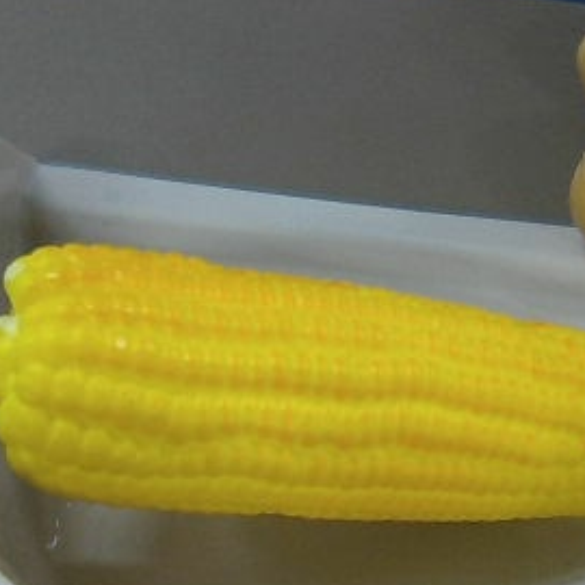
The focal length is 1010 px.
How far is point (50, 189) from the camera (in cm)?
26.7
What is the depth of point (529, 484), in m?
0.21
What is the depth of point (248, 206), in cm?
27.5
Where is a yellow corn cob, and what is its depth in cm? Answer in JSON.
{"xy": [172, 382], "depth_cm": 18.4}
